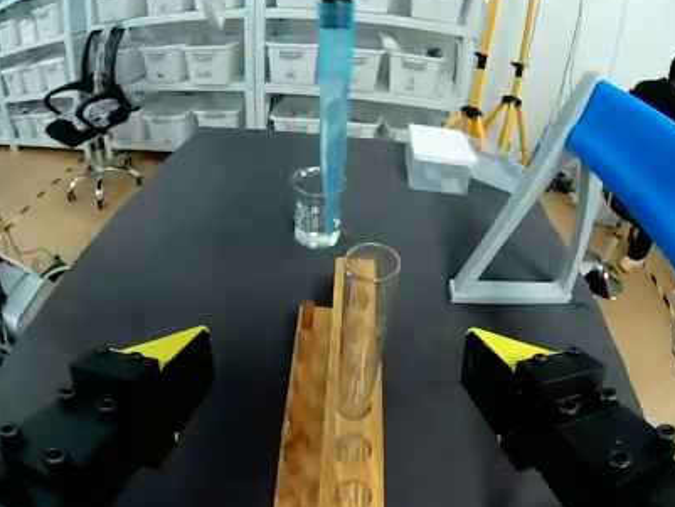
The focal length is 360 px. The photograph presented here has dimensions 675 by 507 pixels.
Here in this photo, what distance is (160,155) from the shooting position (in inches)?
84.82

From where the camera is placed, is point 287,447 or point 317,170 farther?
point 317,170

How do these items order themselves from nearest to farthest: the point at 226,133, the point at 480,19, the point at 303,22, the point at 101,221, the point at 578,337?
the point at 578,337
the point at 226,133
the point at 480,19
the point at 101,221
the point at 303,22

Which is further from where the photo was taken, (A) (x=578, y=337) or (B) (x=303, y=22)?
(B) (x=303, y=22)

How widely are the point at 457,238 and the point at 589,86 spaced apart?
0.286 m

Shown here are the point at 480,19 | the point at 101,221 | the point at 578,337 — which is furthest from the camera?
the point at 101,221

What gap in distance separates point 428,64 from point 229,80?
1.062 meters

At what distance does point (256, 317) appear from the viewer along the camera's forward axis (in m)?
0.356

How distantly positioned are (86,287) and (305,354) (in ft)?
0.924

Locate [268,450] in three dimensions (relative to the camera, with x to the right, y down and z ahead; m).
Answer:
(-0.055, 0.161, 0.253)

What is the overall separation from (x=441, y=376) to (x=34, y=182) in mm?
2810

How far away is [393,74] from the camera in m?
1.653

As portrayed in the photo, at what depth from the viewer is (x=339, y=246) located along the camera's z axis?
448 mm

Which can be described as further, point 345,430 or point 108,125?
point 108,125

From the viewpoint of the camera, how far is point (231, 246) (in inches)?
17.12

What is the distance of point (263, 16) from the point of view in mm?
1477

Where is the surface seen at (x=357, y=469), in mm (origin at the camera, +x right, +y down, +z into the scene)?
(11, 123, 175)

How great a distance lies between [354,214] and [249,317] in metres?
0.221

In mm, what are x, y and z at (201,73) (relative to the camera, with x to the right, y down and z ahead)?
(-754, -961, 1656)

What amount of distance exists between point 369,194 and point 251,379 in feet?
1.119

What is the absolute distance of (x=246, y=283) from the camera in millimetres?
392

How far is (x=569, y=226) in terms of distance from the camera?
185.6cm

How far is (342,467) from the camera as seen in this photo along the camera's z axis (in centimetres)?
17.6
